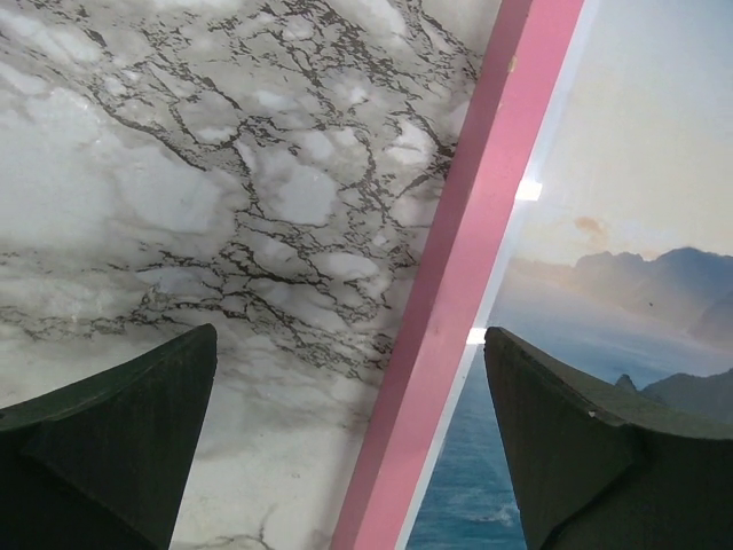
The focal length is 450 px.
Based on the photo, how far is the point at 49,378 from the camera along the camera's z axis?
5.87 inches

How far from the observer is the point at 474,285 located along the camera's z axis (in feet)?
0.574

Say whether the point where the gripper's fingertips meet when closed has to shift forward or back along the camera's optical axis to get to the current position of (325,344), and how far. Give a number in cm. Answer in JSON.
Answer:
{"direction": "forward", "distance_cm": 3.1}

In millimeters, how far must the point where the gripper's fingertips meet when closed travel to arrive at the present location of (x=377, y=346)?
42

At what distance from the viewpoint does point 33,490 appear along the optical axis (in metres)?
0.068

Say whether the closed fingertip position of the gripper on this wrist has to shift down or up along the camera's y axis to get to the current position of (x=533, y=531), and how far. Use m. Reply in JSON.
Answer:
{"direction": "down", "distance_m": 0.042}

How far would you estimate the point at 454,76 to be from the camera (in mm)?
169

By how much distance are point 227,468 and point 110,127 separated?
5.21 inches

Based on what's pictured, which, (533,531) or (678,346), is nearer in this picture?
(533,531)

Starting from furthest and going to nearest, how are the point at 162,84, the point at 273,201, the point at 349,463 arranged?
the point at 349,463 > the point at 273,201 > the point at 162,84

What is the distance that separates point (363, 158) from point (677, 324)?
19.4cm

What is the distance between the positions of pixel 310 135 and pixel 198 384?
90mm

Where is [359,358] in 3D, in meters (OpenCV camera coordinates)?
(-0.005, 0.032, 0.187)

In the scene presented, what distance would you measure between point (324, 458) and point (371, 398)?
0.110 feet

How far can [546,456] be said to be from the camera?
3.89 inches

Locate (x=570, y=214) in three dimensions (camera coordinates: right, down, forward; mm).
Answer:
(87, -29, 195)

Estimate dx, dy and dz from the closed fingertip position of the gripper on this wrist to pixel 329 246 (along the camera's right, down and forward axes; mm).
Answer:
(-9, -32, 21)

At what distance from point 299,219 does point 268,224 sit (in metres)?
0.011

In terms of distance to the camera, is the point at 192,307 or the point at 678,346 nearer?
the point at 192,307

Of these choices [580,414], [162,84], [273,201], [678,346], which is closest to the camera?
[580,414]

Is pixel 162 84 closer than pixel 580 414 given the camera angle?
No

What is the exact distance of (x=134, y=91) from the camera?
5.34 inches

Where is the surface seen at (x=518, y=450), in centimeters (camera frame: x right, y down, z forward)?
(3.9, 4.4, 11.7)

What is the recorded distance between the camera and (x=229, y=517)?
18.7 cm

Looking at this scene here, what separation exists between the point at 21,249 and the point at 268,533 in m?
0.149

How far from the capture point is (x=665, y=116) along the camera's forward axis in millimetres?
199

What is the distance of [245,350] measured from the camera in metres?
0.170
